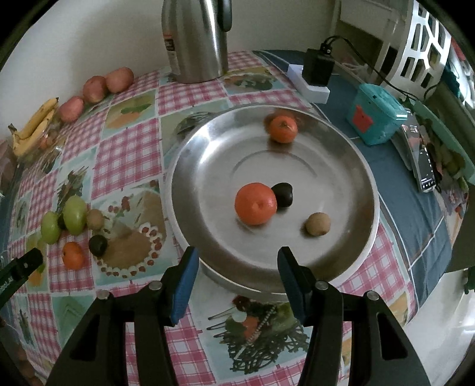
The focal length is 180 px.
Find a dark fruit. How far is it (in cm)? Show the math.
Position in the image: (282, 189)
Edges: (280, 183), (288, 207)
Size in pixels = √((288 − 280)² + (207 − 183)²) = 25 px
Physical size ≈ 2.6 cm
Distance from the camera = focal length × physical size ÷ size in pixels = 180 × 2.6 ÷ 25 = 18.7 cm
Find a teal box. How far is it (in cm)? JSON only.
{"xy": [376, 114], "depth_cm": 18.7}
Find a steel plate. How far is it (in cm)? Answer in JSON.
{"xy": [231, 152], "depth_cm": 22.7}
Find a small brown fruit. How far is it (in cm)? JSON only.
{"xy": [319, 223], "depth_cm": 16.8}
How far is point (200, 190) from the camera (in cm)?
20.4
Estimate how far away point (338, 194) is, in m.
0.201
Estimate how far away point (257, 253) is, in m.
0.177
